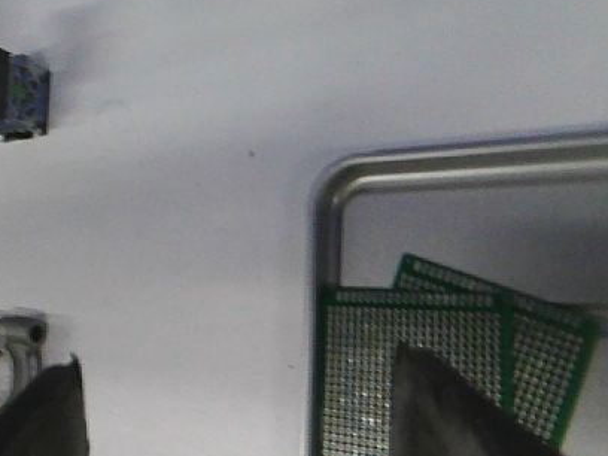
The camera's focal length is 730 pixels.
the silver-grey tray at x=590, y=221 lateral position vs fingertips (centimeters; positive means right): 10.1
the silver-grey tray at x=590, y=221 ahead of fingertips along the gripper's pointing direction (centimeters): 9.9
